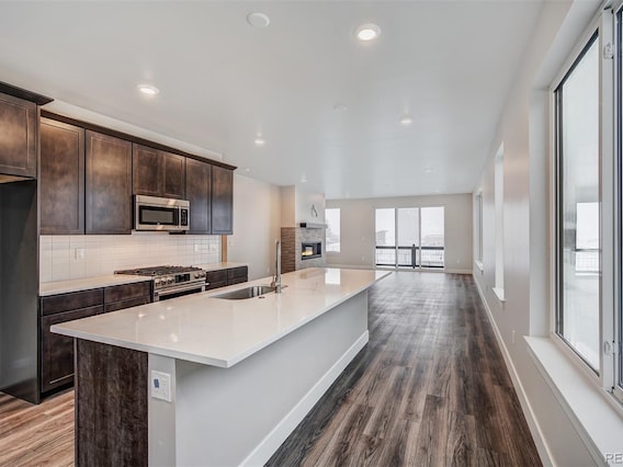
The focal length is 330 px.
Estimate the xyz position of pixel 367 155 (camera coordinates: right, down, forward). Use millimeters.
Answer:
(931, -1277, 5301)

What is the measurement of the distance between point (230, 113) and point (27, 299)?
2472mm

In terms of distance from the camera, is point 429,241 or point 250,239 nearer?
point 250,239

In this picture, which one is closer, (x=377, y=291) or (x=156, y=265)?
(x=156, y=265)

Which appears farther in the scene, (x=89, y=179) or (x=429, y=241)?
(x=429, y=241)

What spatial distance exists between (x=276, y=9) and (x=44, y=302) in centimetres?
285

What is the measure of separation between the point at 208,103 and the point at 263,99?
22.3 inches

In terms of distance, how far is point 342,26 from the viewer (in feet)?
6.59

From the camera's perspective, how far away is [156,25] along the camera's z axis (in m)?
2.04

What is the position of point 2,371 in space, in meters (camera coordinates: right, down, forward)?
(-2.66, 1.19, 2.94)

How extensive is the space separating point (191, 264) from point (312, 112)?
2.99 meters

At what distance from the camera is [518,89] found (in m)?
2.55

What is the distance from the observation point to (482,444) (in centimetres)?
203

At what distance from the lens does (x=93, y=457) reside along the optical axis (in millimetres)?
1664

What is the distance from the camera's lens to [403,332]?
4346 mm

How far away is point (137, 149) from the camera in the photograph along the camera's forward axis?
3.83m

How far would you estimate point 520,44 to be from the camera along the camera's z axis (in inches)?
84.5

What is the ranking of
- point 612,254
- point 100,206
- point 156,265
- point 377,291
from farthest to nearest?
point 377,291 > point 156,265 > point 100,206 > point 612,254

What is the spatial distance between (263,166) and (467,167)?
394cm

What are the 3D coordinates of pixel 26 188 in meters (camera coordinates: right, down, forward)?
(-2.36, -0.38, 2.83)

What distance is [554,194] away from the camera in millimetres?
2030

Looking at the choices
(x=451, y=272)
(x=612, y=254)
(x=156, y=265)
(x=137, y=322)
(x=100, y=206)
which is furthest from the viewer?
(x=451, y=272)

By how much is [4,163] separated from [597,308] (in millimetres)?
3894
